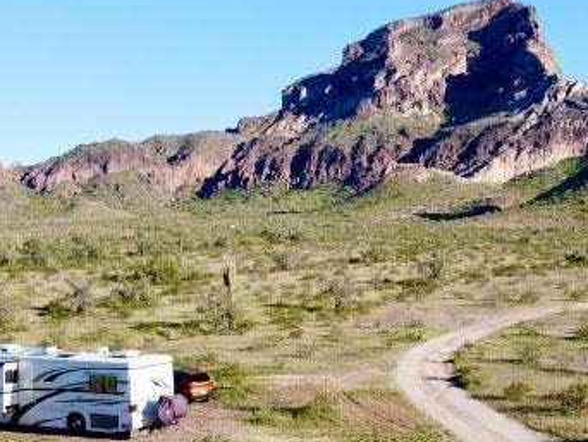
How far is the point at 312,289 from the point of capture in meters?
68.1

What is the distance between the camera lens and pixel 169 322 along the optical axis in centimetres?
5248

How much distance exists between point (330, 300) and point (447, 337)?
50.9 feet

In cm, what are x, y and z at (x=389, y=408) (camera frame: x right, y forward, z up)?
(325, 3079, -639)

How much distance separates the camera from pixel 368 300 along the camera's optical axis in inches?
2446

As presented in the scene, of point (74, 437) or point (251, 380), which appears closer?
point (74, 437)

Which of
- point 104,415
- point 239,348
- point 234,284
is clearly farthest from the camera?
point 234,284

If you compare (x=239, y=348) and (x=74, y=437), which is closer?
(x=74, y=437)

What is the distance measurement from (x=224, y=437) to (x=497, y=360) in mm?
17129

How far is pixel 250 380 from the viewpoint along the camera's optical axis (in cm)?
3538

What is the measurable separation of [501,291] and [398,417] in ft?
128

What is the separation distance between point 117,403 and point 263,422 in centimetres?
482

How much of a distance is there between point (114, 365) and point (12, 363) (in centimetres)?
366

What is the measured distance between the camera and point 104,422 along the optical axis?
26.8 meters

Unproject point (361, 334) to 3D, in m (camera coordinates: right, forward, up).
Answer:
(3.54, 47.41, -5.93)

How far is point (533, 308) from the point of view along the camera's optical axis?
58.2 m

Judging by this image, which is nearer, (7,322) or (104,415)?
(104,415)

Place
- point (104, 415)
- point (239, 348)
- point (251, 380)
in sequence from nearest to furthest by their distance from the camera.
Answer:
point (104, 415) < point (251, 380) < point (239, 348)

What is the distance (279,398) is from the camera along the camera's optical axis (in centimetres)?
3220

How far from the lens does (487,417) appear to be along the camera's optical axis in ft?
96.9

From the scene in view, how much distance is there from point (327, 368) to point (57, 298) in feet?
98.1

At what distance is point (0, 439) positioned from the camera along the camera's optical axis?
88.6ft

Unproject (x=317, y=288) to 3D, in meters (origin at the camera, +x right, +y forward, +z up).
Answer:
(1.76, 68.92, -5.09)
